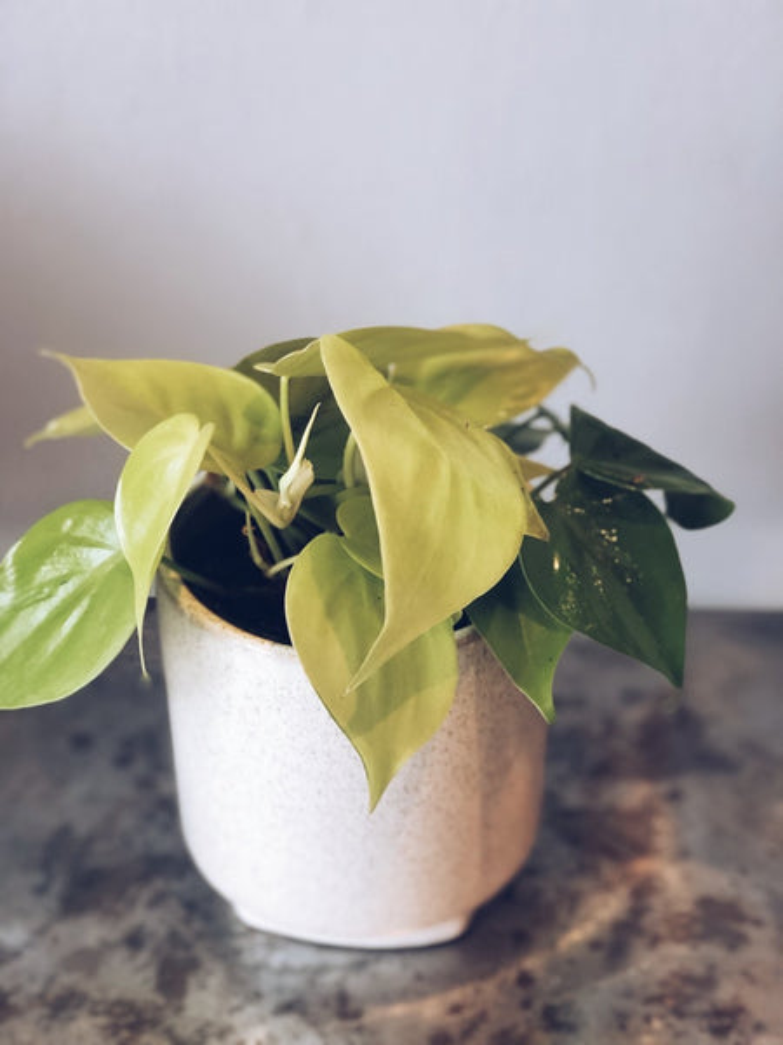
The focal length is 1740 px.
> how far away is the dark green leaf @ [611, 572] from the camera in this shot
about 57.0 cm
> Who's closer to the camera, the lime green leaf @ [428, 498] or the pot base @ [366, 941]?
the lime green leaf
> Does the speckled pot @ [319, 793] fall at a range of less than 40 cm from the camera?
nope
> Would you say the pot rim @ [232, 629] or the spot at pixel [296, 201] is farther from the camera?
the spot at pixel [296, 201]
> What's the range from the camera to the spot at pixel [423, 265]?
about 75.9 cm
> What's the camera depth reading for the spot at pixel [717, 183]?
about 73.3 cm
